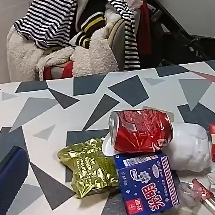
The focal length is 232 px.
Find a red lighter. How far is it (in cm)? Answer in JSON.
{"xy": [207, 196], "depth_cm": 33.1}
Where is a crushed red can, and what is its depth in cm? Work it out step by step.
Position in the image: (139, 131)
Edge pixels: (109, 131), (173, 130)
Size in the image = √((173 - 109)² + (131 - 130)²) = 64 px
Real size ≈ 10.3 cm
Distance from the camera = focal length × real size / size in the image = 232 × 10.3 / 64 = 37.3 cm
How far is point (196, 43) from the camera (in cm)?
106.6
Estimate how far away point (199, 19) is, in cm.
144.1
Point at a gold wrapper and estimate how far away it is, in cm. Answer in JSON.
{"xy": [89, 167], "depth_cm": 38.6}
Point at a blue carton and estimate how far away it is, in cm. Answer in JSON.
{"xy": [147, 185], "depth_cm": 31.7}
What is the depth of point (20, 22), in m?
0.995
